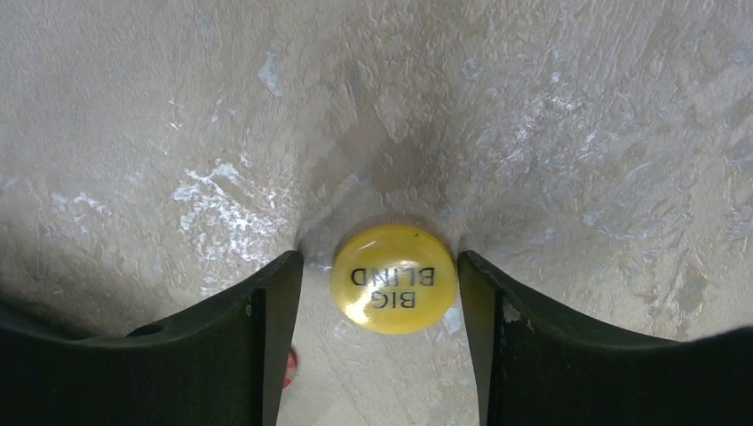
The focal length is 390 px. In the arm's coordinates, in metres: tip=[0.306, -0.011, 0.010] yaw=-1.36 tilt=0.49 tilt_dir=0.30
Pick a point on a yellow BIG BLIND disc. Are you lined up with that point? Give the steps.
Yellow BIG BLIND disc: at (393, 271)
Going straight down, the gripper lands at: (379, 258)
Error right in the picture ≈ 0.006 m
Error up in the picture ≈ -0.001 m
Picture right, in the arm's axes = (cos(yaw), sin(yaw)) = (cos(-1.36), sin(-1.36)) = (0.209, -0.978)
Picture up, in the arm's axes = (-sin(yaw), cos(yaw)) = (0.978, 0.209)
Move = error right * picture right + error up * picture up = 0.006 * (0.209, -0.978) + (-0.001) * (0.978, 0.209) = (0.000, -0.006) m
Goal = tip + move = (0.306, -0.011) + (0.000, -0.006) = (0.306, -0.017) m
Length of the move = sqrt(0.000^2 + (-0.006)^2) = 0.006 m
Lined up (within 0.02 m)? 0.006 < 0.02, so yes
